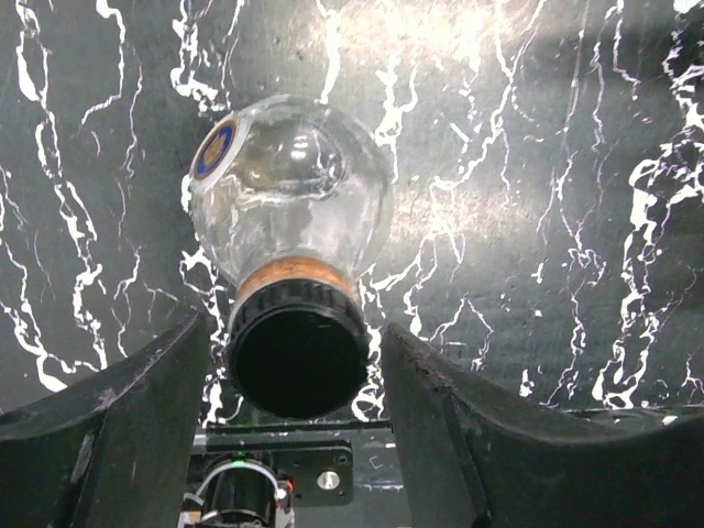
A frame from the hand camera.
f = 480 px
end effector tip to the cap located at [299, 340] distance	0.020 m.
fingertips to the bottle located at [289, 167] along approach axis	0.052 m.
TCP lateral offset to the bottle located at [289, 167]	0.001 m left.
